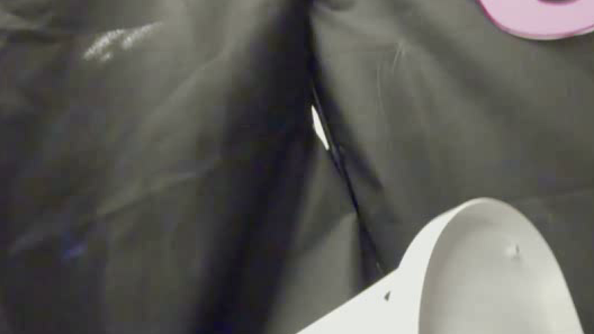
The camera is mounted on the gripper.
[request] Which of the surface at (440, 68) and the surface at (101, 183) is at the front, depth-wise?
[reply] Pretty sure it's the surface at (101, 183).
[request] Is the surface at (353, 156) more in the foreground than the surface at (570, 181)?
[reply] no
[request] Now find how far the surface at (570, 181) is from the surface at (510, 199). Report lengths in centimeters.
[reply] It comes to 11.5 cm.
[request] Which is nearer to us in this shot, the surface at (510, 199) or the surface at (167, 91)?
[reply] The surface at (167, 91) is nearer the lens.
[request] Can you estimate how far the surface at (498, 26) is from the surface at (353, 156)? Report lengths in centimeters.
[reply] Somewhere around 38.1 cm.
